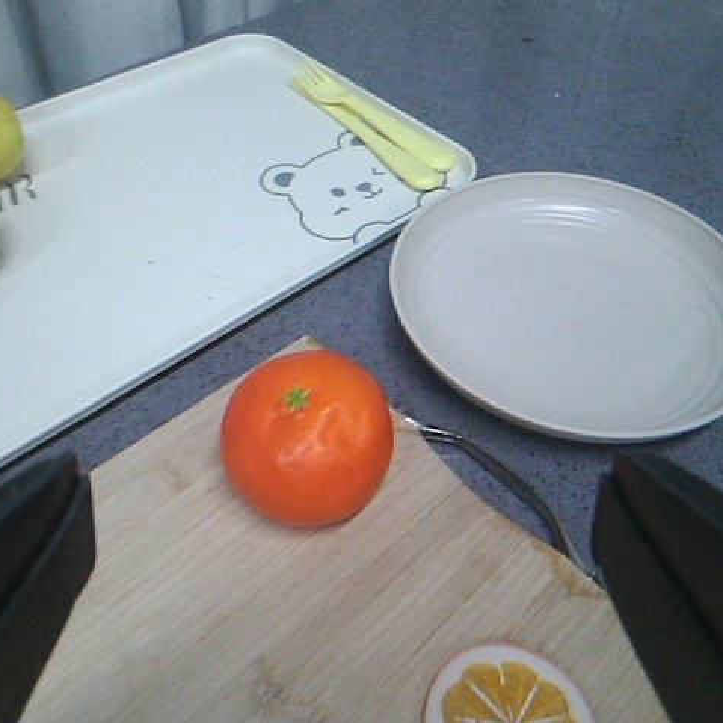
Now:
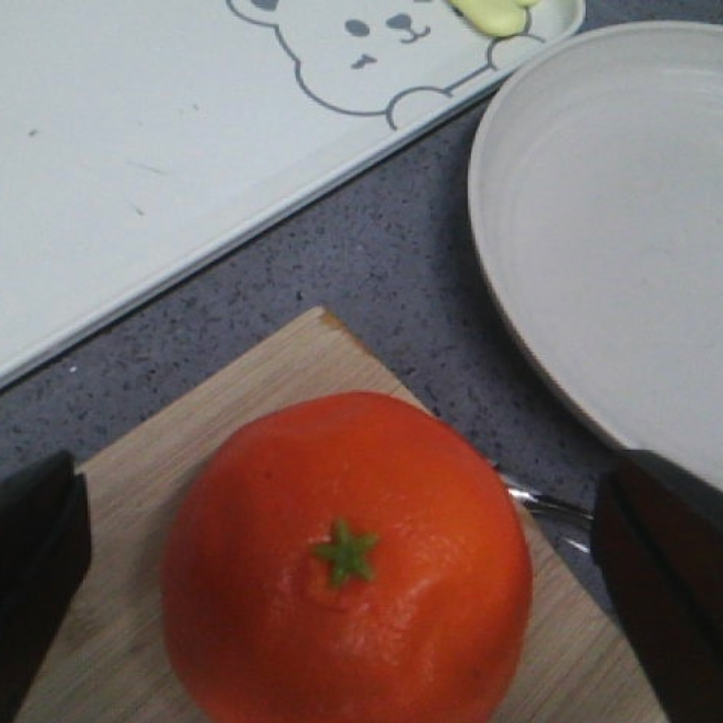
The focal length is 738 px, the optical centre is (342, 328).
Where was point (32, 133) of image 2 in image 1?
[150, 261]
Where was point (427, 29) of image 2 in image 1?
[381, 189]
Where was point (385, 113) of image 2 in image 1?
[352, 238]
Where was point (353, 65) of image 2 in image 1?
[334, 213]
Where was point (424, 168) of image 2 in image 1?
[376, 266]
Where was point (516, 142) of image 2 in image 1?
[428, 246]
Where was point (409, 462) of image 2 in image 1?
[327, 367]
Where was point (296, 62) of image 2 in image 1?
[300, 214]
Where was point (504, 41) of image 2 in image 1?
[429, 192]
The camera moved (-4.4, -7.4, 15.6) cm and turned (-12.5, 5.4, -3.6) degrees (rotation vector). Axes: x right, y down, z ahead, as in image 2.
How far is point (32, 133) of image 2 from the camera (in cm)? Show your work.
Match in image 1: (150, 261)
Lens distortion: small
With the camera's turn undone = (150, 261) rotated by (12.5, -5.4, 3.6) degrees = (72, 72)
Disparity in y = 72 - 133 = -61 px
Pixels from centre = 72 - 328 = -256 px
Depth = (focal length × move down - pixels from centre × move ahead) / disparity = (738 × (-7.4) - (-256) × 15.6) / (-61) = (-5461.2 - (-3993.6)) / (-61) = -1467.6 / (-61) = 24.1 cm
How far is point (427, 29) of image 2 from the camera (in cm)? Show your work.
Match in image 1: (381, 189)
Lens distortion: small
With the camera's turn undone = (381, 189) rotated by (12.5, -5.4, 3.6) degrees = (326, 13)
Disparity in x = 326 - 427 = -101 px
Pixels from centre = 326 - 342 = -16 px
Depth = (focal length × move right - pixels from centre × move ahead) / disparity = (738 × (-4.4) - (-16) × 15.6) / (-101) = (-3247.2 - (-249.6)) / (-101) = -2997.6 / (-101) = 29.7 cm
